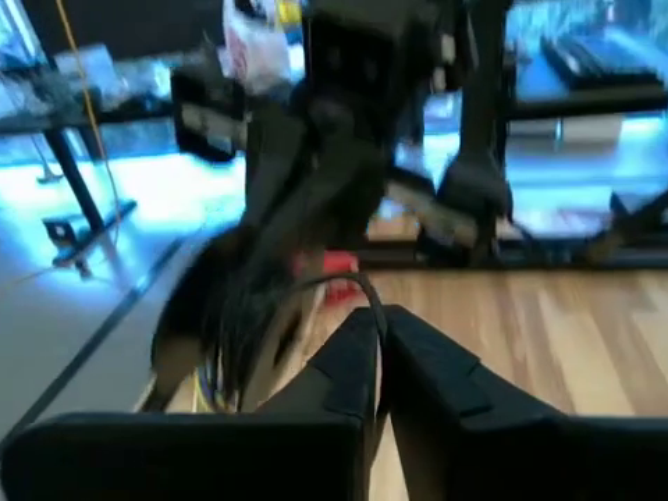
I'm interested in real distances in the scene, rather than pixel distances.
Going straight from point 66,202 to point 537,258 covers 3.50 m.
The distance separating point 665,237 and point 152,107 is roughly 1.92 m.
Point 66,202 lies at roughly 3.27 m from the camera.
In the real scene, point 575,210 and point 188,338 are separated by 0.73 m, point to point.
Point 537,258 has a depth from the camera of 0.63 m.
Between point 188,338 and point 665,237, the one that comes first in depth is point 188,338.
